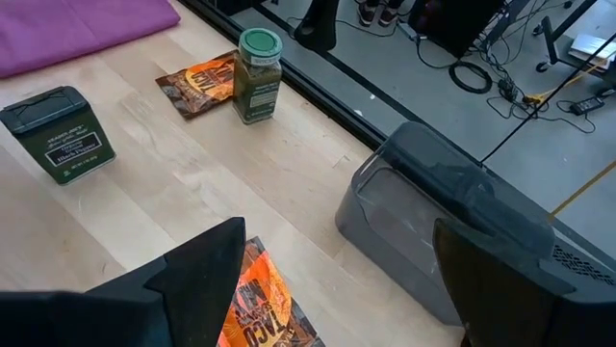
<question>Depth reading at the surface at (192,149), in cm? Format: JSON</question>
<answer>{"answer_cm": 36.2}</answer>
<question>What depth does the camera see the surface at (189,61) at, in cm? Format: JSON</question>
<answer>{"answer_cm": 43.0}</answer>
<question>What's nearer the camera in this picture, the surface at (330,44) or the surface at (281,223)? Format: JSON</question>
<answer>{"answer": "surface at (281,223)"}</answer>
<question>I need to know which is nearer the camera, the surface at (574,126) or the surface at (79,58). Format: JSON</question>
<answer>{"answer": "surface at (79,58)"}</answer>
